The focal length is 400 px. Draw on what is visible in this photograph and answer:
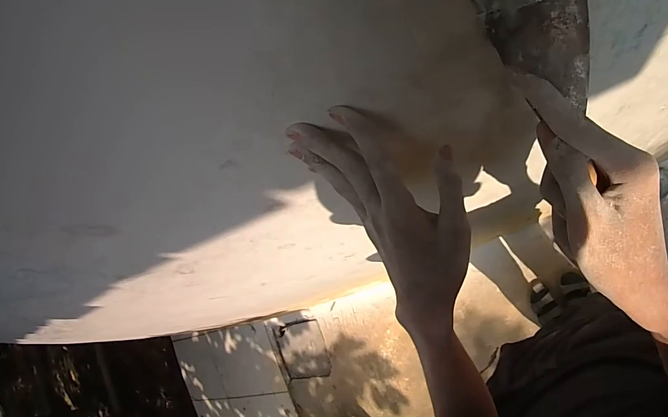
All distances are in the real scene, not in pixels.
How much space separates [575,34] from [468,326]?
59.62 inches

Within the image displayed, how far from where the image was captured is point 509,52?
0.170m

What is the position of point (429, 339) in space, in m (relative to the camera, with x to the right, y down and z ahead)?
(0.069, 0.104, 0.293)

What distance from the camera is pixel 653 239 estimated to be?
6.03 inches

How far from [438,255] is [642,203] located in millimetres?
144

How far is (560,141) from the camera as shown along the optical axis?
175 mm

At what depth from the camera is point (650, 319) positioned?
16.9 cm

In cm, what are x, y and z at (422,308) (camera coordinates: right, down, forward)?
(6.1, 7.4, 28.0)

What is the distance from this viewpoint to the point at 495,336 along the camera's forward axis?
142.7cm

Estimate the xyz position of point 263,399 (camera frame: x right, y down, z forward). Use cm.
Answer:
(-45.7, 105.0, 199.7)

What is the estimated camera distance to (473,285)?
4.894 feet

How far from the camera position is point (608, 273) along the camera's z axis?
0.545 feet

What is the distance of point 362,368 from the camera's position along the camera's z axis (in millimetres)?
1740

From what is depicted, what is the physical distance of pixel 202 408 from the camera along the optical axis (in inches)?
90.85
